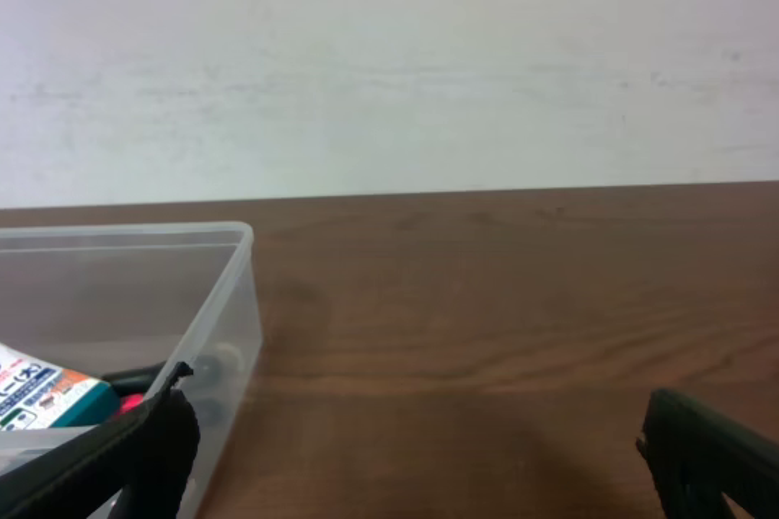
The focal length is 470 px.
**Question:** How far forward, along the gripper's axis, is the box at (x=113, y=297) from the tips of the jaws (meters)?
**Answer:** 0.239

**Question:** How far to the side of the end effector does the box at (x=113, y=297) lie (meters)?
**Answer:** 0.235 left

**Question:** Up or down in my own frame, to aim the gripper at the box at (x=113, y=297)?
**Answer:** down

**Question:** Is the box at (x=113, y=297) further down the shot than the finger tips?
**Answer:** no

